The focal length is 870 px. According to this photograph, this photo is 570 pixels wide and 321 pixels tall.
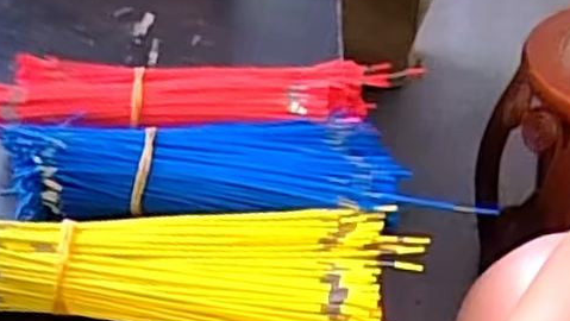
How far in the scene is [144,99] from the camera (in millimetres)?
592

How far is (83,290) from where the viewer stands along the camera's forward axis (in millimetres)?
462

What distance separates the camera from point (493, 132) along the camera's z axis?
3.688 ft

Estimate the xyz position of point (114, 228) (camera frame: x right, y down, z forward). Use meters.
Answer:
(-0.096, 0.038, 0.489)

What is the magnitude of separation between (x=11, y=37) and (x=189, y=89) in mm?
212

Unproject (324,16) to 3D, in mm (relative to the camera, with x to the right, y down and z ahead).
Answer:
(33, -123, 743)

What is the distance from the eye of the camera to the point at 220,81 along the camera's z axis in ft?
1.977

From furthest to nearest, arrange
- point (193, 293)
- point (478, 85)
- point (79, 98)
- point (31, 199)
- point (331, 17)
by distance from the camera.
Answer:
point (478, 85) > point (331, 17) > point (79, 98) > point (31, 199) > point (193, 293)

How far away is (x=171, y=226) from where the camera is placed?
496 millimetres

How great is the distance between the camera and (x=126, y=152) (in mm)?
542

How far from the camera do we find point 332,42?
0.728 meters

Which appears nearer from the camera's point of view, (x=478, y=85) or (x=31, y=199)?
(x=31, y=199)

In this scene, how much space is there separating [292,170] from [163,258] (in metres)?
0.104

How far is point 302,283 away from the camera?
47.2 cm

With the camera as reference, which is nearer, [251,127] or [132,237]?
[132,237]

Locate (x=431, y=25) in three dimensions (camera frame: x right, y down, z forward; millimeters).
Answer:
(301, -278, 1805)

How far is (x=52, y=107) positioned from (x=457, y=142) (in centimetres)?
127.7

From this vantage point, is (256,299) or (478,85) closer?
(256,299)

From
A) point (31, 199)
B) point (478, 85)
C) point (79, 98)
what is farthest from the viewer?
point (478, 85)

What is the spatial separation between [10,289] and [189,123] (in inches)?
6.65

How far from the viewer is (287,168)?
539 millimetres

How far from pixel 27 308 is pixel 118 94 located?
0.178 meters

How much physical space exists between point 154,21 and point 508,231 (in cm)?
75.4
